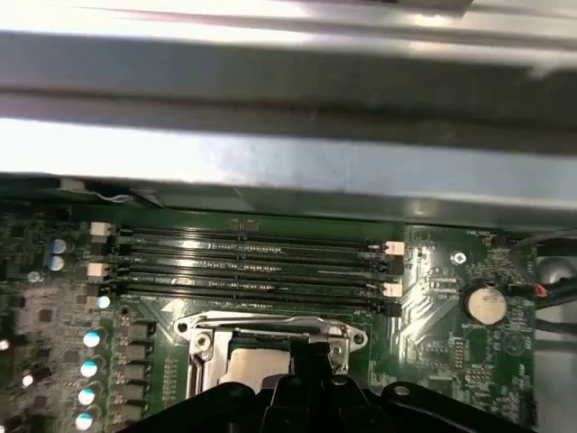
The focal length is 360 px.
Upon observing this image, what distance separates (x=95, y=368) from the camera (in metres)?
0.18

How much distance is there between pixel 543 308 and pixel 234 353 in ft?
0.59

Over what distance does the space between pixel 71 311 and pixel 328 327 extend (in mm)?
138

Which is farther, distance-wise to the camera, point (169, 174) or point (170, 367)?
point (170, 367)

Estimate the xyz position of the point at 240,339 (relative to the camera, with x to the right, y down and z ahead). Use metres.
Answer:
(-0.024, 0.062, 0.186)

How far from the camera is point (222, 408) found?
0.10 m

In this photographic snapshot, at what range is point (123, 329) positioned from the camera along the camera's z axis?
19.0cm

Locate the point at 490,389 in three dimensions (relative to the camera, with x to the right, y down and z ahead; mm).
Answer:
(110, 90, 190)

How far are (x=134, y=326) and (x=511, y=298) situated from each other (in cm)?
20.2

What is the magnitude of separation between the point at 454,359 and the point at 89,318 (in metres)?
0.20

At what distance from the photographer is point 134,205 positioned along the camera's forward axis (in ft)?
0.63

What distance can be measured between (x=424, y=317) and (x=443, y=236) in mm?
45

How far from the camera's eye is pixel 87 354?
0.19 meters

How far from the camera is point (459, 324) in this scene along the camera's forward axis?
0.628 ft

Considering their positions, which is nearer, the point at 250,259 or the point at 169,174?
the point at 169,174

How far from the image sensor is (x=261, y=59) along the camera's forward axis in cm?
4.5

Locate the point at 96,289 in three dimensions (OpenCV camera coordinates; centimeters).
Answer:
(-9.2, 3.3, 17.3)

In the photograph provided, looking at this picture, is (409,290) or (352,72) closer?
(352,72)

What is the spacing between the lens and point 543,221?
16.8cm

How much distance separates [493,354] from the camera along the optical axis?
0.19 metres
